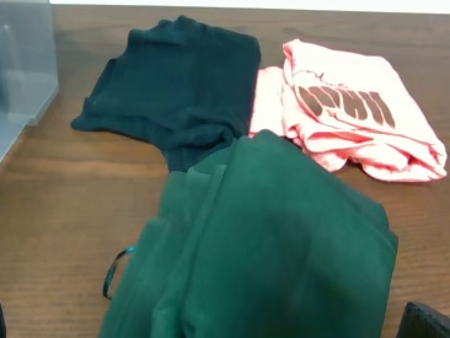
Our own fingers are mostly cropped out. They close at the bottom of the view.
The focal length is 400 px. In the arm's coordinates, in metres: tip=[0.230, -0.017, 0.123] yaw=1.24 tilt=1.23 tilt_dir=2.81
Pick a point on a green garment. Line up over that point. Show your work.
Green garment: pixel (241, 328)
Where the gripper would land: below the picture
Error right in the picture ≈ 0.018 m
Error up in the picture ≈ 0.036 m
Picture right, in the arm's axes = (cos(yaw), sin(yaw)) = (cos(1.24), sin(1.24)) = (0.325, 0.946)
Picture up, in the arm's axes = (-sin(yaw), cos(yaw)) = (-0.946, 0.325)
Move = error right · picture right + error up · picture up = 0.018 · (0.325, 0.946) + 0.036 · (-0.946, 0.325) = (-0.028, 0.029) m
New position = tip + move = (0.230, -0.017) + (-0.028, 0.029) = (0.202, 0.012) m
Distance to move = √((-0.028)² + 0.029²) = 0.040 m
Lined up before the move (within 0.02 m)? 0.040 ≥ 0.02, so no
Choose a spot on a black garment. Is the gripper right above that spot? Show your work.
Black garment: pixel (172, 95)
Where the gripper would land: below the picture
Error right in the picture ≈ -0.027 m
Error up in the picture ≈ 0.277 m
Picture right, in the arm's axes = (cos(yaw), sin(yaw)) = (cos(1.24), sin(1.24)) = (0.325, 0.946)
Picture up, in the arm's axes = (-sin(yaw), cos(yaw)) = (-0.946, 0.325)
Move = error right · picture right + error up · picture up = -0.027 · (0.325, 0.946) + 0.277 · (-0.946, 0.325) = (-0.271, 0.064) m
New position = tip + move = (0.230, -0.017) + (-0.271, 0.064) = (-0.041, 0.047) m
Distance to move = √((-0.271)² + 0.064²) = 0.278 m
Lined up (within 0.02 m)? 0.278 ≥ 0.02, so no
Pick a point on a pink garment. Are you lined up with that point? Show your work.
Pink garment: pixel (333, 102)
Where the gripper would land: below the picture
Error right in the picture ≈ 0.107 m
Error up in the picture ≈ 0.237 m
Picture right, in the arm's axes = (cos(yaw), sin(yaw)) = (cos(1.24), sin(1.24)) = (0.325, 0.946)
Picture up, in the arm's axes = (-sin(yaw), cos(yaw)) = (-0.946, 0.325)
Move = error right · picture right + error up · picture up = 0.107 · (0.325, 0.946) + 0.237 · (-0.946, 0.325) = (-0.189, 0.178) m
New position = tip + move = (0.230, -0.017) + (-0.189, 0.178) = (0.041, 0.161) m
Distance to move = √((-0.189)² + 0.178²) = 0.260 m
Lined up (within 0.02 m)? 0.260 ≥ 0.02, so no
